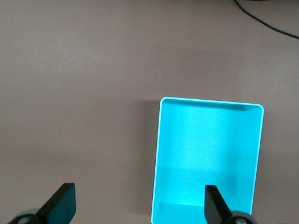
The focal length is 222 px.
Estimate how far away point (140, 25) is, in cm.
59.4
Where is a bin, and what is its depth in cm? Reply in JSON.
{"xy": [160, 159], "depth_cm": 62.2}
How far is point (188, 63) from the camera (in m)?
0.60
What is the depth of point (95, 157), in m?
0.63
